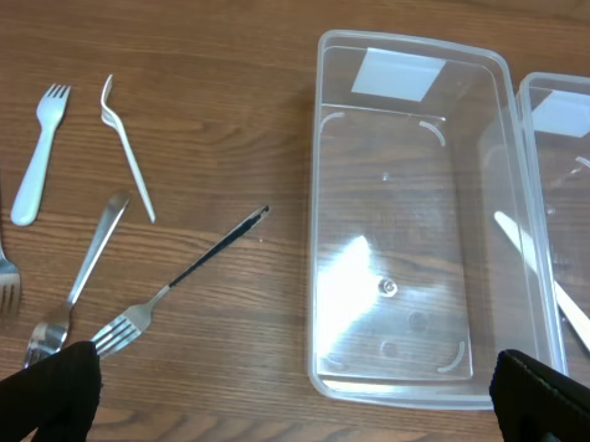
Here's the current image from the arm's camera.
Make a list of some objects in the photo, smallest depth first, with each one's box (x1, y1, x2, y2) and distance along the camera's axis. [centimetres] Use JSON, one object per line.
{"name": "silver metal fork", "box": [24, 191, 130, 369], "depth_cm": 33.7}
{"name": "silver metal fork", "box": [91, 205, 270, 358], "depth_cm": 35.0}
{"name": "clear plastic bin", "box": [308, 31, 564, 410], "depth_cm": 39.9}
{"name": "white plastic fork", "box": [11, 84, 71, 226], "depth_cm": 40.8}
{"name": "white plastic fork", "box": [101, 74, 155, 223], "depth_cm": 41.7}

